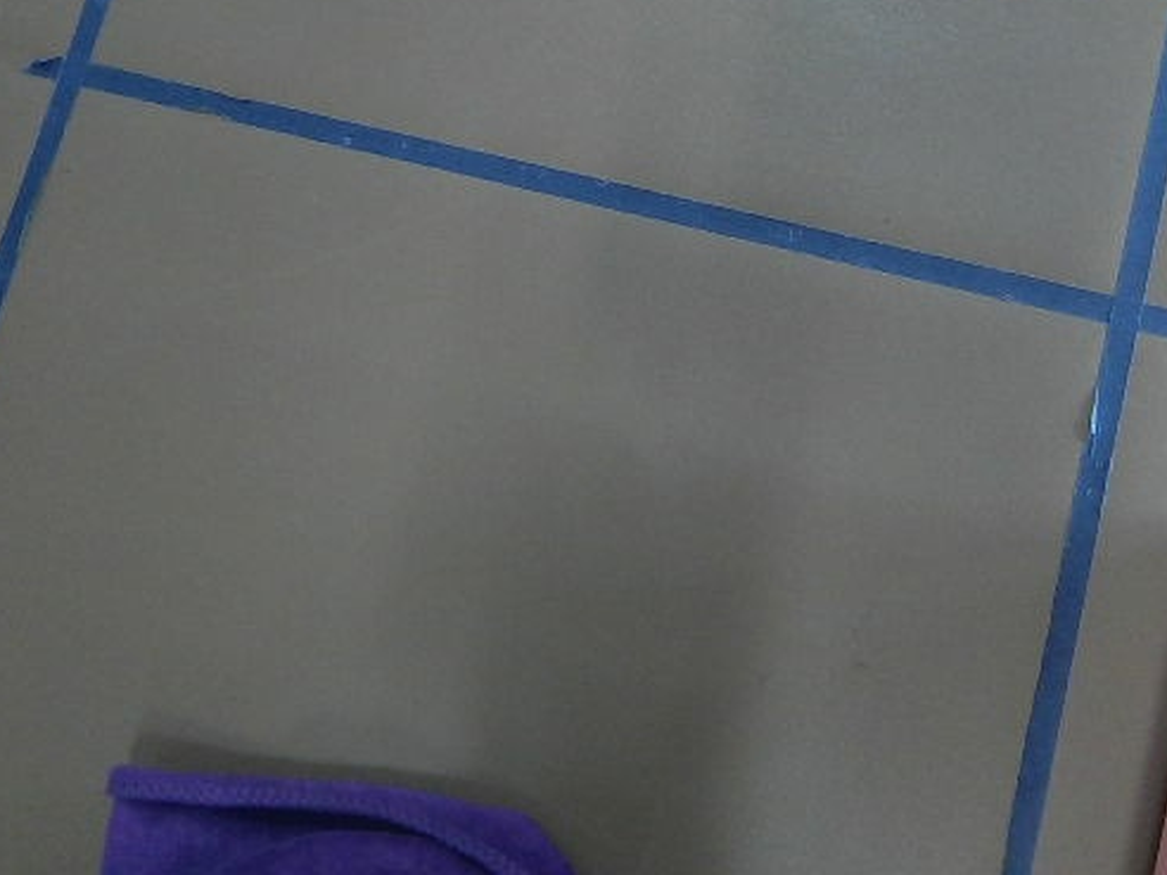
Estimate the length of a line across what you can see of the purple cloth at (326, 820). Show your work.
True span ≈ 13.5 cm
Opposite edges: (112, 820), (527, 820)
Span in the image = 527 - 112 = 415 px
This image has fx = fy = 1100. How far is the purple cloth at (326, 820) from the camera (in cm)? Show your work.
Depth = focal length * true span / span in the image = 1100 * 13.5 / 415 = 35.8 cm
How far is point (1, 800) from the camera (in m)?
0.378
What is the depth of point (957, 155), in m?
0.394
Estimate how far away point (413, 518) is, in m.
0.384
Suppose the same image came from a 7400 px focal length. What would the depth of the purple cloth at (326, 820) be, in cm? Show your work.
Depth = focal length * true span / span in the image = 7400 * 13.5 / 415 = 240.7 cm
